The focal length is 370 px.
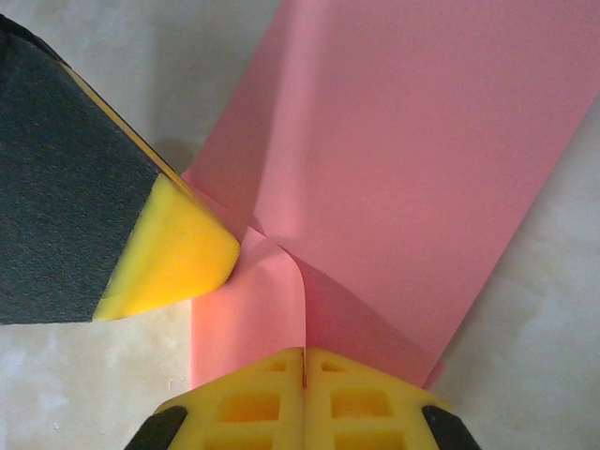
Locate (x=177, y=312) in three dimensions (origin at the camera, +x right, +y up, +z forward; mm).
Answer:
(-39, -27, 117)

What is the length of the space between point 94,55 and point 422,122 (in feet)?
0.51

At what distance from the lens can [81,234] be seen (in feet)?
0.24

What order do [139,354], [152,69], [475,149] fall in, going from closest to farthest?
[475,149], [139,354], [152,69]

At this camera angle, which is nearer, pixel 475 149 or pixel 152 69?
pixel 475 149

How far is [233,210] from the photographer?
11.7cm

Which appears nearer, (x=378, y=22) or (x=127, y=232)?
(x=127, y=232)

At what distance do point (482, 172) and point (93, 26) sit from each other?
18.7 centimetres

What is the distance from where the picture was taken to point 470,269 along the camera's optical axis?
0.282ft

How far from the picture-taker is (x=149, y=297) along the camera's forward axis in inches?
3.30

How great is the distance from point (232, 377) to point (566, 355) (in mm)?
69

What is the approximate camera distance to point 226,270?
10.6 cm

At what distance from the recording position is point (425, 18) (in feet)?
0.34

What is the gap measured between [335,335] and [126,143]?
2.60 inches

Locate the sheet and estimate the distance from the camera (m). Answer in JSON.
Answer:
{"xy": [412, 159], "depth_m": 0.097}

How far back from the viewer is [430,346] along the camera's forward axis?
8.6 centimetres

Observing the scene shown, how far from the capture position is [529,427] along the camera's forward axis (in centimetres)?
7.5

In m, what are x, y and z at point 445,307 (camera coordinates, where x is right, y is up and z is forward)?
(0.034, -0.018, 0.086)
